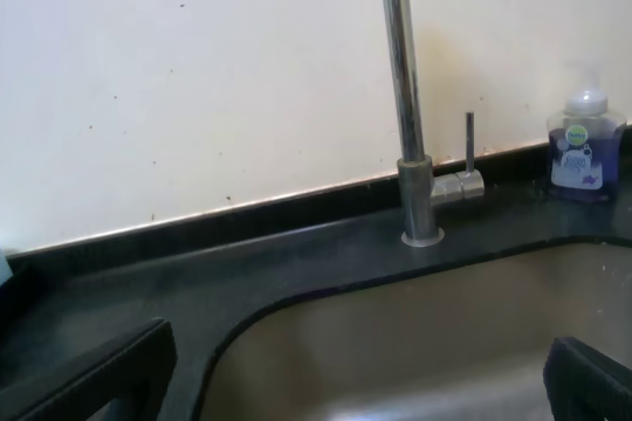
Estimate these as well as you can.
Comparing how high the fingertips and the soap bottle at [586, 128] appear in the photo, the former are lower.
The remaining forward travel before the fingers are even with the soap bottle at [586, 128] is 321 millimetres.
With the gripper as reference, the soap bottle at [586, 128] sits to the right.
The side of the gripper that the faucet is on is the right.
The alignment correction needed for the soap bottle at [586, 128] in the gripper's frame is 229 millimetres right and 35 millimetres down.
